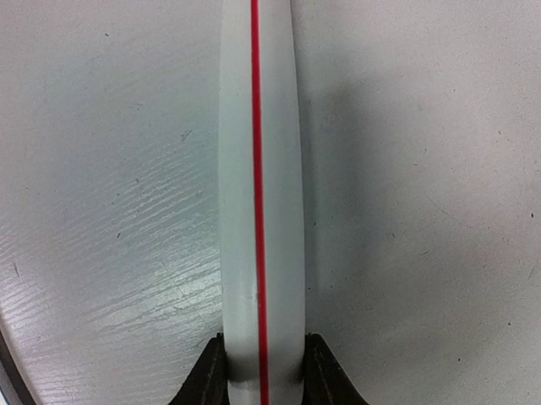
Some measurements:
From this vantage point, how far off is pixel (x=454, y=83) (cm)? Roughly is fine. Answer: 10 centimeters
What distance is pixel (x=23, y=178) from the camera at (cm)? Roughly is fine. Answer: 11 centimeters
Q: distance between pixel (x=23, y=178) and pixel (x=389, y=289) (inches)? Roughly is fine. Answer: 7 inches
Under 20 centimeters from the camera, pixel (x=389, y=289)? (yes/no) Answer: yes
